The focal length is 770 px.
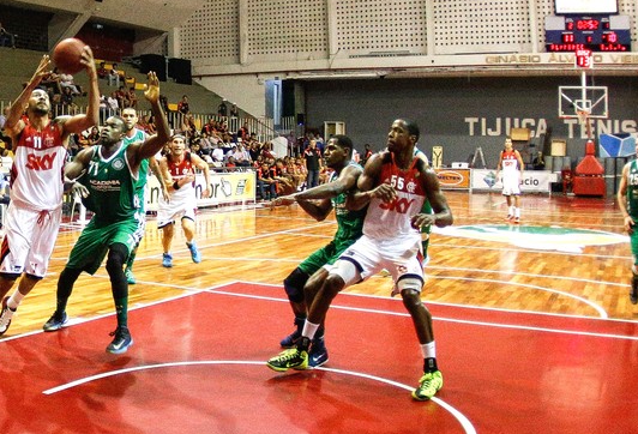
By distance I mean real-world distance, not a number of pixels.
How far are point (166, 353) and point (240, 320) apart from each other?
50.2 inches

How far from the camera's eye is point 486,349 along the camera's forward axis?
6.16 metres

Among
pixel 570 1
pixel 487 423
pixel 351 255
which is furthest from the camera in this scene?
pixel 570 1

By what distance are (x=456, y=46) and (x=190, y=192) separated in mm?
22220

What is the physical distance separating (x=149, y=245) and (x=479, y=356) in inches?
325

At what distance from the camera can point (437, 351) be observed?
608 centimetres

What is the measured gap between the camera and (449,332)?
674 cm

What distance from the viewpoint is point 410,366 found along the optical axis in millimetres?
5655

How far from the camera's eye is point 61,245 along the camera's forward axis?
42.3 ft

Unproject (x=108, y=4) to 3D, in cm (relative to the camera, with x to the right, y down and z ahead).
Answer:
(-793, -801, 2897)

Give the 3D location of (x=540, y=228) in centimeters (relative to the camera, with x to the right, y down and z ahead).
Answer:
(472, 25, 1638)

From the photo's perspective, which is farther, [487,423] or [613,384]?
[613,384]

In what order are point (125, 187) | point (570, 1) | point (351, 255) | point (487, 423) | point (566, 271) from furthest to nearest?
point (570, 1)
point (566, 271)
point (125, 187)
point (351, 255)
point (487, 423)

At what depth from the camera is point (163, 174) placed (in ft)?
31.8

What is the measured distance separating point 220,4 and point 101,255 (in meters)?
28.4

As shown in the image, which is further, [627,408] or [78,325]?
[78,325]

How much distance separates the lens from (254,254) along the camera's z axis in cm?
1191

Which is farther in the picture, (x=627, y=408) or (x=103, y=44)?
(x=103, y=44)

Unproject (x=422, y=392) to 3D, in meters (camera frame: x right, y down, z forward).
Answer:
(0.66, 1.11, 4.81)

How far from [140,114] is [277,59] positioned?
28.4 ft

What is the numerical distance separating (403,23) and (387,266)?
89.6 ft

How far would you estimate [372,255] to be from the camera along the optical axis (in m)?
5.24

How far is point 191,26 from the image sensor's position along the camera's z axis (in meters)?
33.4
